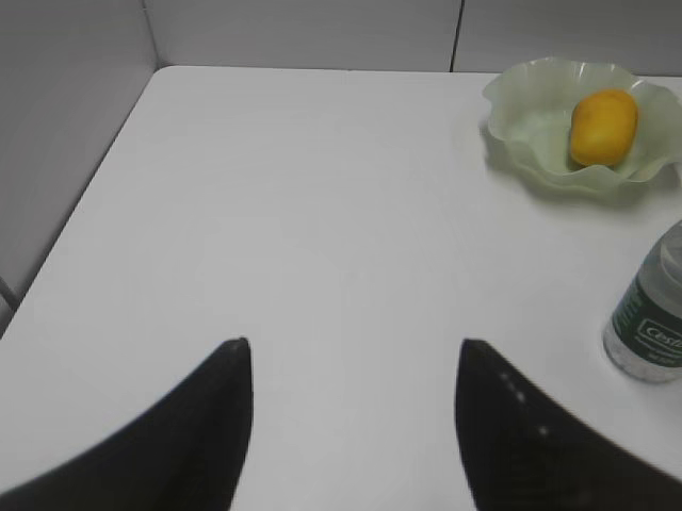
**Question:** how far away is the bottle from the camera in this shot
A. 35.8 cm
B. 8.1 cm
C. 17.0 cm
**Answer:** A

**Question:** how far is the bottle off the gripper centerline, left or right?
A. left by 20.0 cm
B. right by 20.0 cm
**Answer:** B

